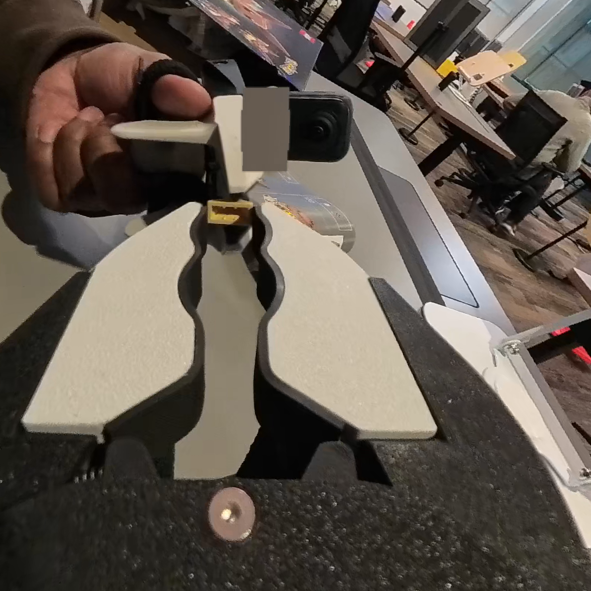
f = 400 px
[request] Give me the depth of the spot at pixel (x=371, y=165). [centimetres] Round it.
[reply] 66 centimetres from the camera.
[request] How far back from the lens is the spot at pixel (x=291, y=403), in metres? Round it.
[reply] It's roughly 0.07 metres from the lens.
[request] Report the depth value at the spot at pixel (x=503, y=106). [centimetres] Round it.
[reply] Close to 432 centimetres.
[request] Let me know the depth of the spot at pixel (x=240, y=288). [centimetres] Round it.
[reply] About 33 centimetres.
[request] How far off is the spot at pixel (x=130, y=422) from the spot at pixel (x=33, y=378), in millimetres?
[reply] 20 millimetres
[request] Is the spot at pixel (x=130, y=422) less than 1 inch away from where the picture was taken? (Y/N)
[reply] N
